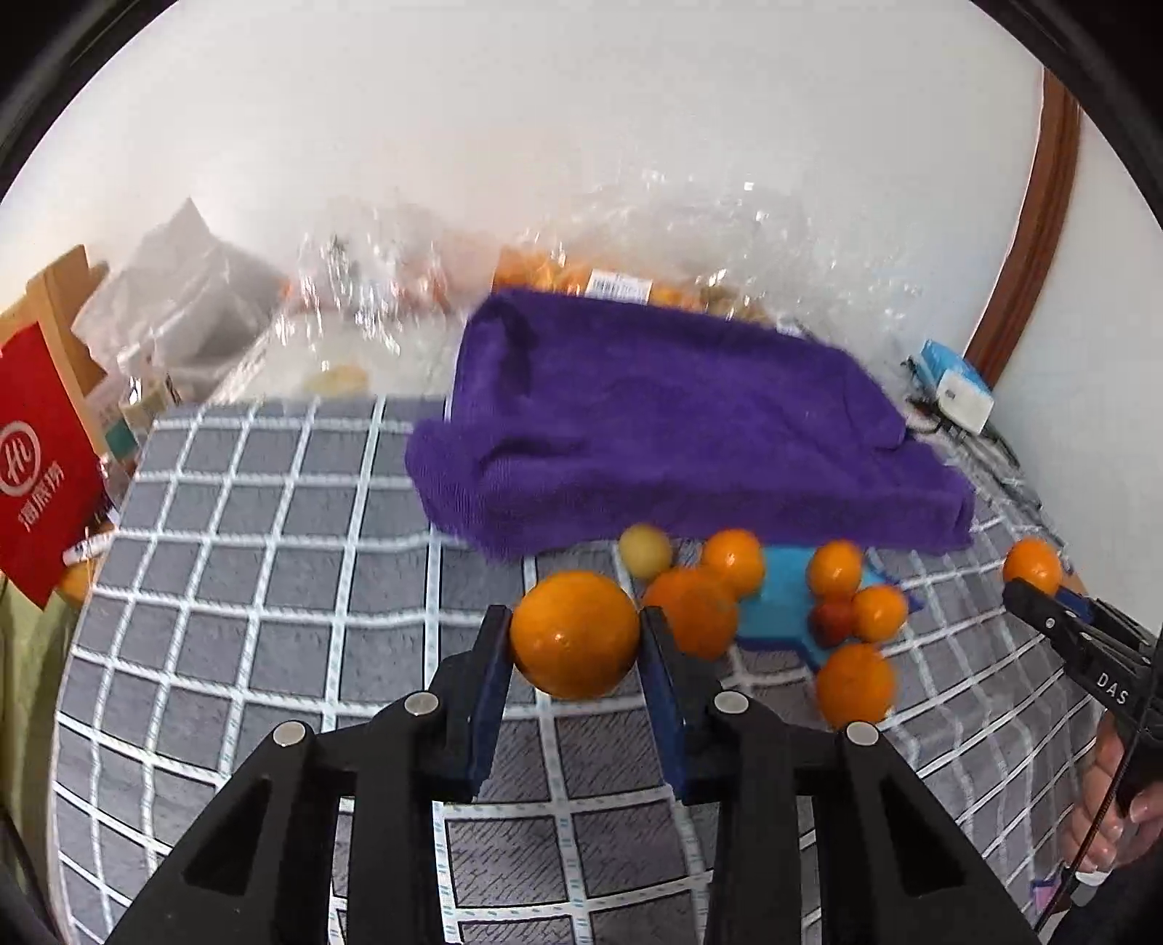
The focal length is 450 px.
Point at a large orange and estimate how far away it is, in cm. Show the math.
Pixel: (575, 628)
Opposite edges: (510, 641), (638, 629)
Span in the image = √((638 - 510)² + (641 - 629)²) = 129 px
Real span ≈ 3.1 cm
Distance = focal length · real span / span in the image = 450 · 3.1 / 129 = 10.8 cm
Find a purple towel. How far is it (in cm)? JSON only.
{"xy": [595, 418], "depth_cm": 26.7}
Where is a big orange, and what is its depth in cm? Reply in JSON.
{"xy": [858, 680], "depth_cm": 14.8}
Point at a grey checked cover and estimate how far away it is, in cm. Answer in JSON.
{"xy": [276, 576], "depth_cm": 16.9}
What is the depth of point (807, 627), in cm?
19.4
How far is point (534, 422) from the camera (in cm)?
23.5
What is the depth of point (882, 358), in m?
0.43
